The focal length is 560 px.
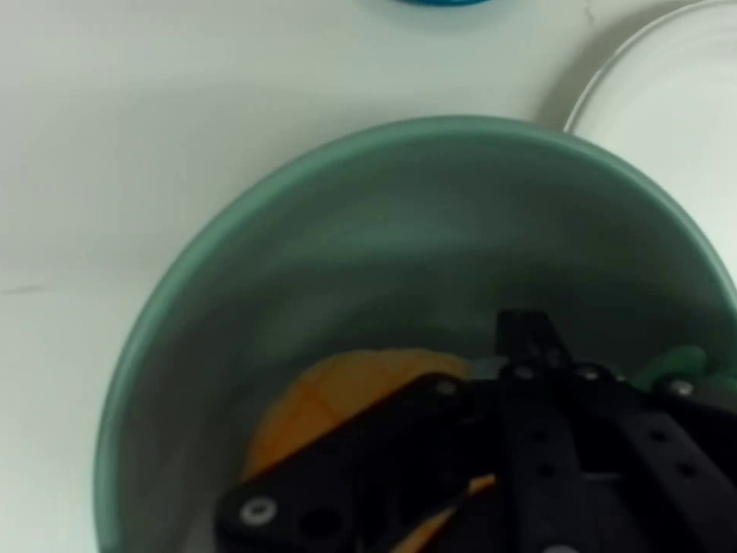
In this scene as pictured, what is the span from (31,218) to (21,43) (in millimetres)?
56

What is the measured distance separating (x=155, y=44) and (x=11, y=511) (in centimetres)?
16.8

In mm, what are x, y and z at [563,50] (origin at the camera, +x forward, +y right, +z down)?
(217, 77, -89)

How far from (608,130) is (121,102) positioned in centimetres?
18.0

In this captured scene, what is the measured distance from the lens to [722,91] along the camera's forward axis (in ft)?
0.733

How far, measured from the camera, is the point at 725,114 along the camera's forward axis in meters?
0.225

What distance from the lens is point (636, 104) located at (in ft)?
0.720

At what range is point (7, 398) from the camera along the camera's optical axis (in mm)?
202

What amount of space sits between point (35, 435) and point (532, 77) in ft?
0.730

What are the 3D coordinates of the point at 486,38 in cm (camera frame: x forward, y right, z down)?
(21.2, 4.5, -9.1)

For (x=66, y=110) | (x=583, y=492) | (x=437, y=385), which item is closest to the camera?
(x=583, y=492)

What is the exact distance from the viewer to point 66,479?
208 mm

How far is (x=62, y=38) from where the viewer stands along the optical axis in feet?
0.633

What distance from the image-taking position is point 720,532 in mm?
70

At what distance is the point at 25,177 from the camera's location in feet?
0.642

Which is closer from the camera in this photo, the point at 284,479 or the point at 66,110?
the point at 284,479

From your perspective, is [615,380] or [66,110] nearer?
[615,380]

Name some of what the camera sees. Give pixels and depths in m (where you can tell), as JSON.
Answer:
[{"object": "bowl", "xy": [414, 207]}, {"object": "white plate", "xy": [735, 176], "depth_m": 0.229}]
